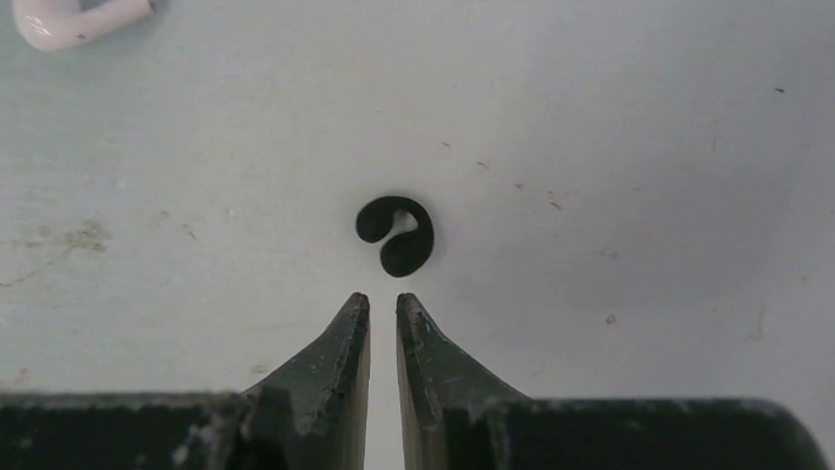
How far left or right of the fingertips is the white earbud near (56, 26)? left 7.9 centimetres
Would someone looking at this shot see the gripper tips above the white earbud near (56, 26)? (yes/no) no
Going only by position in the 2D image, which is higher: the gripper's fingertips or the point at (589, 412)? the gripper's fingertips
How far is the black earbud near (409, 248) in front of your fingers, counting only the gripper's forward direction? about 2.8 centimetres
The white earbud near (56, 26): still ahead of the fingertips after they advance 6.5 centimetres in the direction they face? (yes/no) no
